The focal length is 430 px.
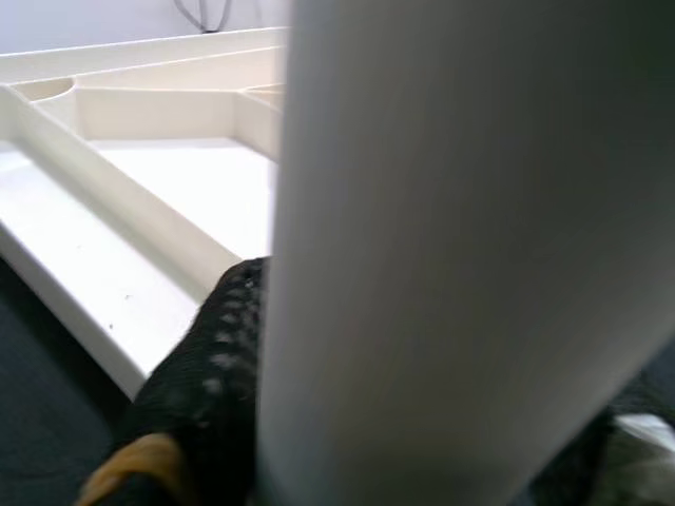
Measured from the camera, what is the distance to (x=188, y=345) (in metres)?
0.065

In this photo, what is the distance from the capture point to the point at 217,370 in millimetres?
61

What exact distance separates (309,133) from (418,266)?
0.020 metres

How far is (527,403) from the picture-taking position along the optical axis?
0.059 meters

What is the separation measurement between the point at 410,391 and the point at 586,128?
3.8 centimetres

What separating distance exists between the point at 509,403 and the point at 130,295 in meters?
0.123

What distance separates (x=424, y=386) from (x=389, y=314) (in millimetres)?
12

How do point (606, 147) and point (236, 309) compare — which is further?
point (236, 309)

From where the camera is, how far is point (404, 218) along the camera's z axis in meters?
0.048

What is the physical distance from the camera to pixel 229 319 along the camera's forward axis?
0.224 feet

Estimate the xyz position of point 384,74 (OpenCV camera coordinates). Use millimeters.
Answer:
(5, -18, 43)

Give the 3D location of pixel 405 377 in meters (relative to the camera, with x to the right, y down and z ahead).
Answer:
(0.009, 0.017, 0.057)

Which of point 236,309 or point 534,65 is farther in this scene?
point 236,309

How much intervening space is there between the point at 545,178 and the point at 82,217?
17.8 centimetres

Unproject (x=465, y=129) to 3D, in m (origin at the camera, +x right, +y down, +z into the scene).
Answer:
(0.013, -0.012, 0.042)

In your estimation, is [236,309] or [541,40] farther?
[236,309]

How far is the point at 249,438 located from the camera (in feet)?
0.200

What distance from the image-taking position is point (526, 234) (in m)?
0.046

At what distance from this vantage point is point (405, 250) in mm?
49

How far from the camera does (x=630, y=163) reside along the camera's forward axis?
42 mm
